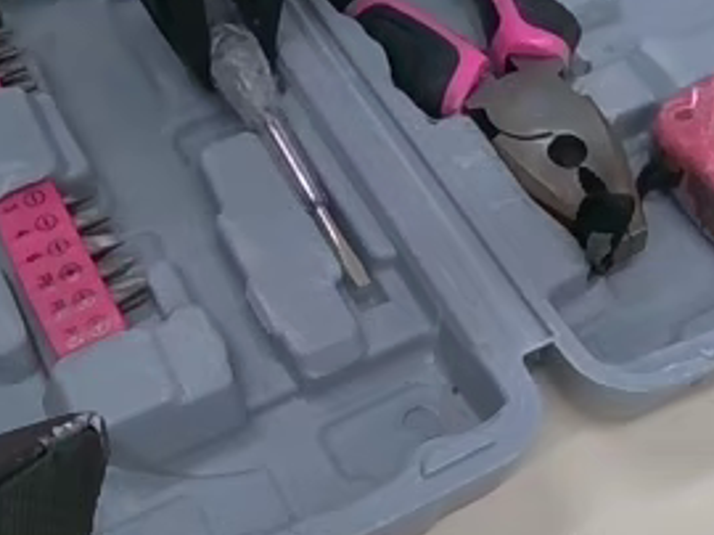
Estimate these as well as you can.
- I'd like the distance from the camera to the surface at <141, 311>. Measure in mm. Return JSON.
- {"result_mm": 231}
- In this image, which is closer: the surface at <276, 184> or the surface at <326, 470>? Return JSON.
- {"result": "surface at <326, 470>"}
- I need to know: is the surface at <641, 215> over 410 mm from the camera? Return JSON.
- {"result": false}
